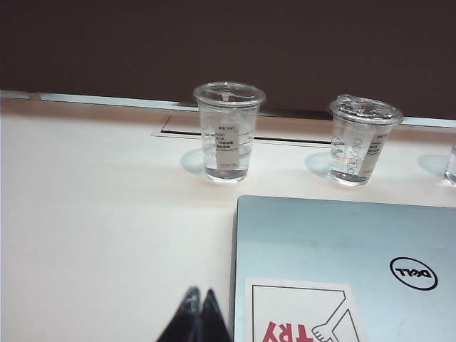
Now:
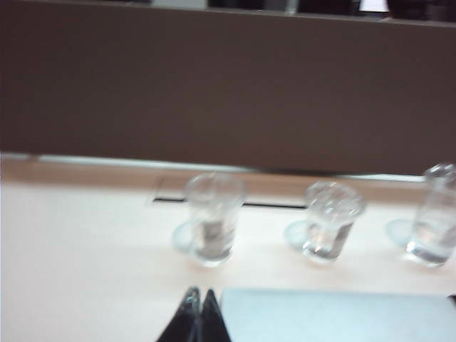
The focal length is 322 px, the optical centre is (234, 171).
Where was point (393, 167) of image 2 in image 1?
[423, 106]
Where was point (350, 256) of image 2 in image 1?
[381, 181]
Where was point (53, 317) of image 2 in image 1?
[44, 219]
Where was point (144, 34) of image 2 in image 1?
out of view
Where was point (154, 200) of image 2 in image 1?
[161, 132]
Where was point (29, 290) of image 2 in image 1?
[20, 197]
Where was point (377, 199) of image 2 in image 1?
[406, 138]
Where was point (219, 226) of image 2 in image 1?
[234, 133]
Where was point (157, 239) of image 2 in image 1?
[164, 161]
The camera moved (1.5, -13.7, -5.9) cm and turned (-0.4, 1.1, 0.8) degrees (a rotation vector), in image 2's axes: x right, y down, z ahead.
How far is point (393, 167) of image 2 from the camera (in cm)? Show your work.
Same point in image 1: (423, 106)
Lens distortion: small
Corrected for the turn = (423, 106) rotated by (0.4, -1.1, -0.8) degrees = (414, 102)
Disparity in y = 102 - 167 = -65 px
Pixels from centre = 102 - 171 = -69 px
Depth = (focal length × move down - pixels from centre × move ahead) / disparity = (322 × (-13.7) - (-69) × (-5.9)) / (-65) = (-4411.4 - 407.1) / (-65) = -4818.5 / (-65) = 74.1 cm
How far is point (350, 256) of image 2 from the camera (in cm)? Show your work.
Same point in image 1: (381, 181)
Lens distortion: small
Corrected for the turn = (381, 181) rotated by (0.4, -1.1, -0.8) degrees = (374, 177)
Disparity in y = 177 - 256 = -79 px
Pixels from centre = 177 - 171 = 6 px
Depth = (focal length × move down - pixels from centre × move ahead) / disparity = (322 × (-13.7) - 6 × (-5.9)) / (-79) = (-4411.4 - (-35.4)) / (-79) = -4376 / (-79) = 55.4 cm
